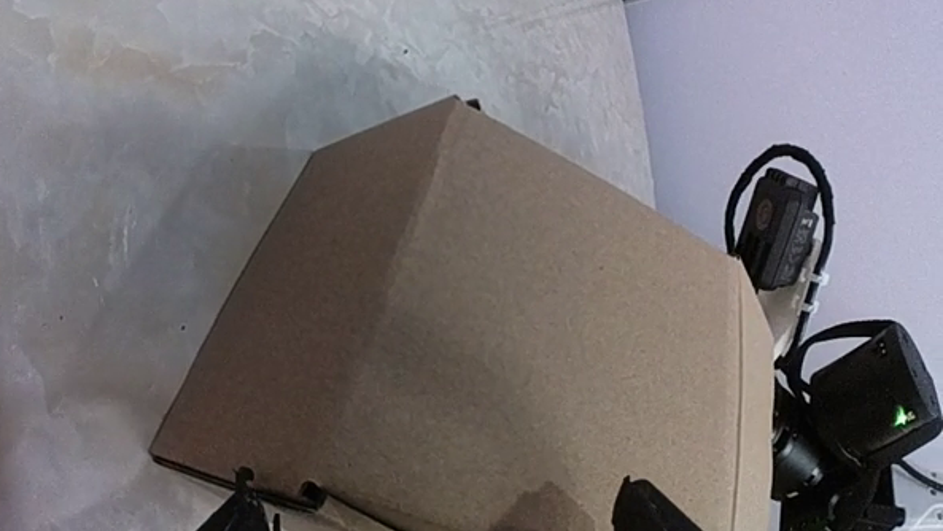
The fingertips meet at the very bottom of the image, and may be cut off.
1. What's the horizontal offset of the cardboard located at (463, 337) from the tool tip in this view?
right 0.4 cm
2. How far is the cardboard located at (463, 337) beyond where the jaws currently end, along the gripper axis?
around 2.9 cm
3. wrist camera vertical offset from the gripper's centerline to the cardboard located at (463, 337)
up 2.0 cm
